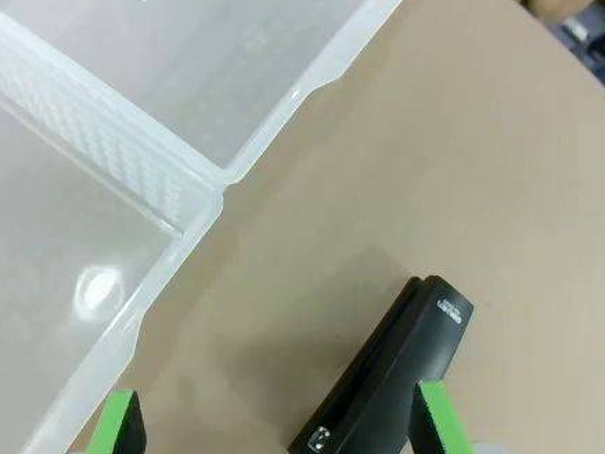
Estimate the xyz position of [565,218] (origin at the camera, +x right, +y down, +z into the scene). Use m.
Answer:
(0.182, -0.008, 0.316)

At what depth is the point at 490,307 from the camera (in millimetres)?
289

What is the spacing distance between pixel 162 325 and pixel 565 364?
255 millimetres

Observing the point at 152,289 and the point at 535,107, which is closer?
the point at 152,289

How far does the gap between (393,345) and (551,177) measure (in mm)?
179

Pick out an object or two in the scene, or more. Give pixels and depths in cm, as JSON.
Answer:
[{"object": "boxy black stapler", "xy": [386, 382], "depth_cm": 22.0}]

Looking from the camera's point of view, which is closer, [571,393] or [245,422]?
[245,422]

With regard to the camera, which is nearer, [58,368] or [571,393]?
[58,368]

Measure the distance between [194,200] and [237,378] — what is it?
0.102m

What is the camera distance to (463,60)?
321mm

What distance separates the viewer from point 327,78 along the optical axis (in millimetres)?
212

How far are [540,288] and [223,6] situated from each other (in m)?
0.267

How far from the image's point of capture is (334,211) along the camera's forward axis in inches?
10.98

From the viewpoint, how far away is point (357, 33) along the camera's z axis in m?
0.220

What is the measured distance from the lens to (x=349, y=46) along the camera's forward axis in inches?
8.57

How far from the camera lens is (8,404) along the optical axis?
0.714 ft

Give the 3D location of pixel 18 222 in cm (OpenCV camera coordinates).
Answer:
(-14.9, -0.4, 23.7)

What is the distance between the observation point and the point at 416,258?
0.284 m
